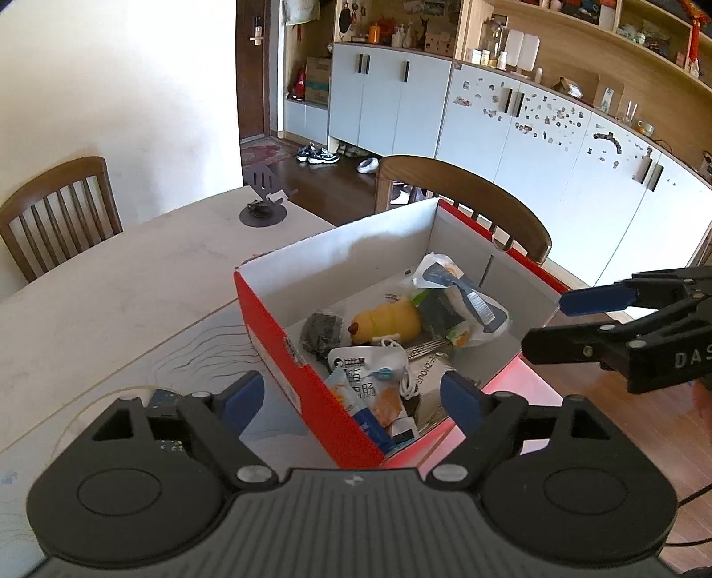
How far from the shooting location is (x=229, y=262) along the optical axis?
0.461m

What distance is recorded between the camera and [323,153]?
2.472 meters

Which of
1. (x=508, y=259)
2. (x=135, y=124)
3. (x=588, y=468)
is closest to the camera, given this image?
(x=588, y=468)

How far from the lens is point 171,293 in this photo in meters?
0.407

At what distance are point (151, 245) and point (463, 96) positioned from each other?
1.812 meters

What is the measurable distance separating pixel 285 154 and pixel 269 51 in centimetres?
105.8

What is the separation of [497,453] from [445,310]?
0.270 meters

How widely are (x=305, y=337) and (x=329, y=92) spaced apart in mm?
2517

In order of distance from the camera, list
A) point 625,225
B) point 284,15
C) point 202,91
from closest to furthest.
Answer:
point 202,91
point 625,225
point 284,15

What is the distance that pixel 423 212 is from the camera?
0.415m

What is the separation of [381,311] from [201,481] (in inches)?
12.01

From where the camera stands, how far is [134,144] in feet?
2.930

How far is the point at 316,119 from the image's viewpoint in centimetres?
250.4

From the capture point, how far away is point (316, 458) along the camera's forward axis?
0.920 feet

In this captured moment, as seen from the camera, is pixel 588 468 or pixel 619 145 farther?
pixel 619 145

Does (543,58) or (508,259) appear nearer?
(508,259)

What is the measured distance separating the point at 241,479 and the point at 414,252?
43.1 centimetres

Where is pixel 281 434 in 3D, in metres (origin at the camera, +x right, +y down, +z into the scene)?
(-0.069, 0.131, 0.294)

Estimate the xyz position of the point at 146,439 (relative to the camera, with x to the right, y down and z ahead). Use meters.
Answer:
(-0.051, 0.035, 0.066)

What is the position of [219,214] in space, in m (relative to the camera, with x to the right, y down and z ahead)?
(-0.238, -0.148, 0.550)

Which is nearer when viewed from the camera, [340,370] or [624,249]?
[340,370]

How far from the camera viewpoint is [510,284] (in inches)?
14.69
